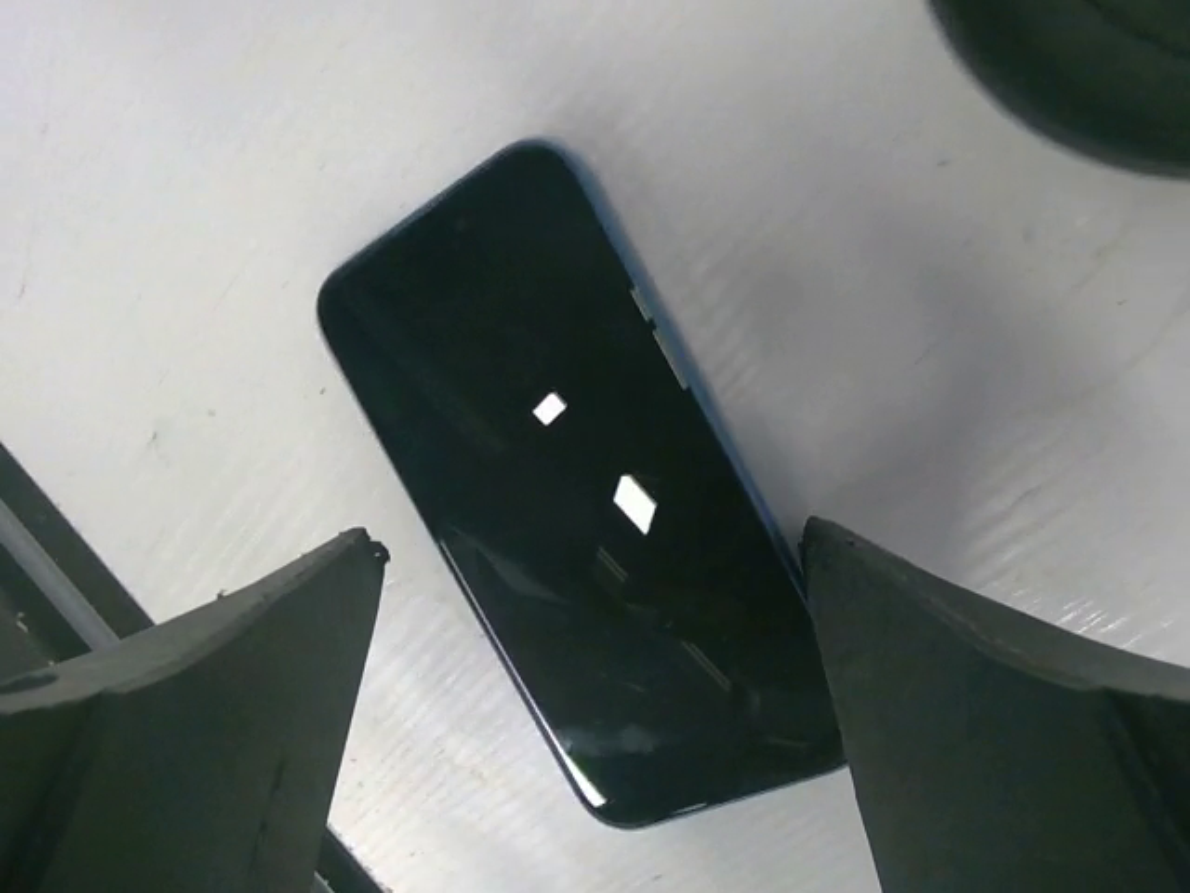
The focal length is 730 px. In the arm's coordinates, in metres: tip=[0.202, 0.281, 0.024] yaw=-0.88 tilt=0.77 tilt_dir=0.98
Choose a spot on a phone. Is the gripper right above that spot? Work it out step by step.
Phone: pixel (566, 560)
Spot straight below the gripper: (609, 532)
Error right in the picture ≈ -0.010 m
Error up in the picture ≈ -0.007 m
Picture right, in the arm's axes = (cos(yaw), sin(yaw)) = (cos(-0.88), sin(-0.88)) = (0.637, -0.771)
Picture up, in the arm's axes = (-sin(yaw), cos(yaw)) = (0.771, 0.637)
Move = error right × picture right + error up × picture up = -0.010 × (0.637, -0.771) + (-0.007) × (0.771, 0.637) = (-0.012, 0.003) m
Target = tip + move = (0.202, 0.281) + (-0.012, 0.003) = (0.190, 0.284) m
Length of the move = √((-0.012)² + 0.003²) = 0.012 m
Lined up (within 0.02 m)? 0.012 < 0.02, so yes
